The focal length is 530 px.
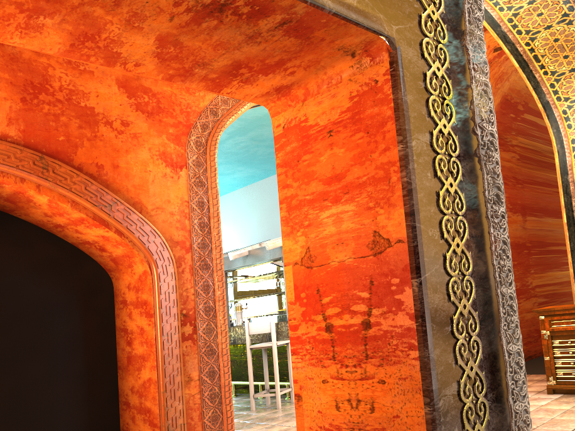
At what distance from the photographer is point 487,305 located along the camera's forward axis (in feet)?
9.61

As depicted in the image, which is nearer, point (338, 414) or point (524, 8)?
point (338, 414)

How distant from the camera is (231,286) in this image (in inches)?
503

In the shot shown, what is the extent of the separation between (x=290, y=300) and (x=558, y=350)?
4084 mm

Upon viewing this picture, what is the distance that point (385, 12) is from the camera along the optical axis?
2.84m

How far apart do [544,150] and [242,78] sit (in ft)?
30.4

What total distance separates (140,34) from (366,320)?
5.89 ft

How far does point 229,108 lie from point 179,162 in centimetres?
87

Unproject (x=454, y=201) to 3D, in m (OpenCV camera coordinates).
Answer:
(0.93, -0.09, 2.92)

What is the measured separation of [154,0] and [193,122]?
332 cm

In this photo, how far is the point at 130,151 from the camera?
5.38 meters

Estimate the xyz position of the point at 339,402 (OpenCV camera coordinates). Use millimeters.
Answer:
(307, 1073, 3040)

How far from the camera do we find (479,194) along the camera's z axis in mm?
3084

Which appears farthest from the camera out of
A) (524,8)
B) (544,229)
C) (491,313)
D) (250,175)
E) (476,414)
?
(250,175)

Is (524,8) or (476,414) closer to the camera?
(476,414)

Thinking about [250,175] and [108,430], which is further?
[250,175]

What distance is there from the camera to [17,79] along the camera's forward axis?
4.98 m

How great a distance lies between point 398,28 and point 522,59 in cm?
384

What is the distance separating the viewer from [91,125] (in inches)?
206

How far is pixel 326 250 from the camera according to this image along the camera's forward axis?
10.5ft

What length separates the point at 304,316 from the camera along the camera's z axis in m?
3.34

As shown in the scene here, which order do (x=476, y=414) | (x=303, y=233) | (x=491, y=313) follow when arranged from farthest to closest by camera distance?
(x=303, y=233), (x=491, y=313), (x=476, y=414)

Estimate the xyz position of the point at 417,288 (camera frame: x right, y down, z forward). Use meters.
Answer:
(0.65, 0.37, 2.63)
